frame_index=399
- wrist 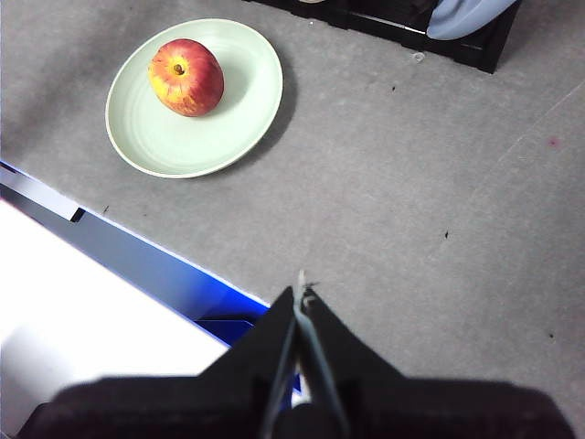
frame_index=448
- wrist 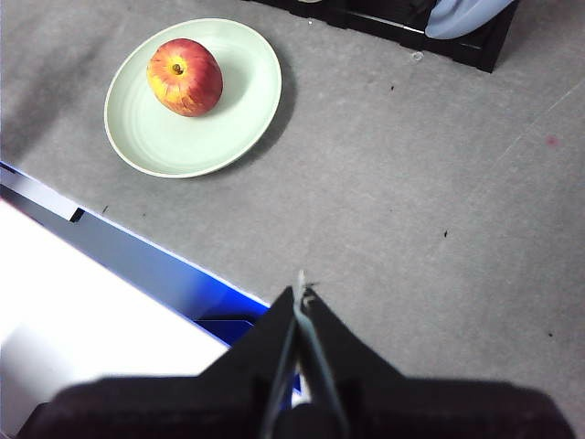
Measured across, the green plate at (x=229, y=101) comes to 19.9 cm.
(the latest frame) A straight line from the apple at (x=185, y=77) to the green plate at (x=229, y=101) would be 6.6 cm long.
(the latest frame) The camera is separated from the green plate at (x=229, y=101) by 45.9 cm.
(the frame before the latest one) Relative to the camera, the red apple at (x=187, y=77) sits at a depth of 40.2 cm.
